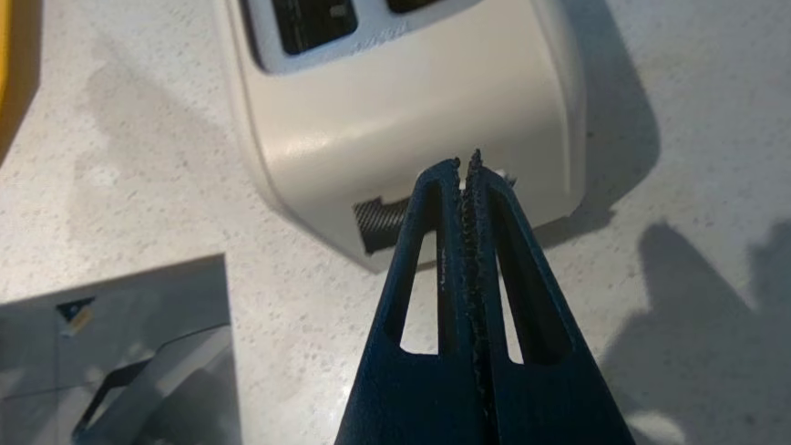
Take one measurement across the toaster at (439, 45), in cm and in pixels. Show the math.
Physical span ≈ 12.2 cm
Edges: (227, 87), (566, 21)
Span in the image = √((566 - 227)² + (87 - 21)²) = 345 px
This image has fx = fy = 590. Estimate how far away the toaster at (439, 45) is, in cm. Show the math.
Distance = focal length · physical span / span in the image = 590 · 12.2 / 345 = 20.9 cm
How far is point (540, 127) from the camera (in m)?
0.203
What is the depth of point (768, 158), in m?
0.327
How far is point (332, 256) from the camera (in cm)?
37.0
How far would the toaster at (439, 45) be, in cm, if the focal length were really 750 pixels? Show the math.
Distance = focal length · physical span / span in the image = 750 · 12.2 / 345 = 26.5 cm
